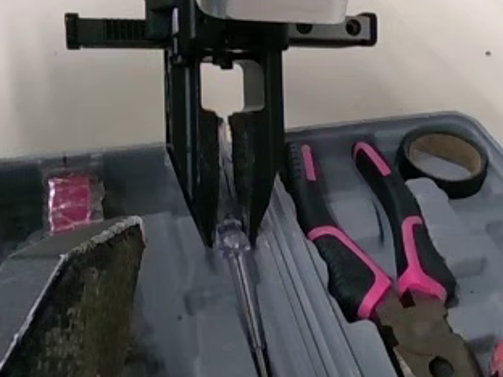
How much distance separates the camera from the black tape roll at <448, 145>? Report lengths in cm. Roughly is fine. That's 32 cm.
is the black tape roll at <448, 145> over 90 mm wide no
